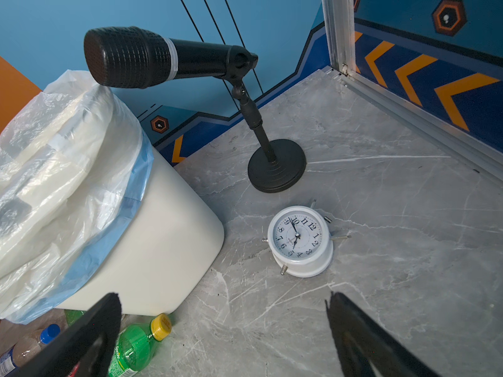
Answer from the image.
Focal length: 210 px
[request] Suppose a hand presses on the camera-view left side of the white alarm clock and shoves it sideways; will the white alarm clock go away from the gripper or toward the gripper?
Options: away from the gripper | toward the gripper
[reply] away from the gripper
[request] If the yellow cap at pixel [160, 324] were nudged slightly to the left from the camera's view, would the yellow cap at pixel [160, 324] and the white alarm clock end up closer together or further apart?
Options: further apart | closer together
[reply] further apart
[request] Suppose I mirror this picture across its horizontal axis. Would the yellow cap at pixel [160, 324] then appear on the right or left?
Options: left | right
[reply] left
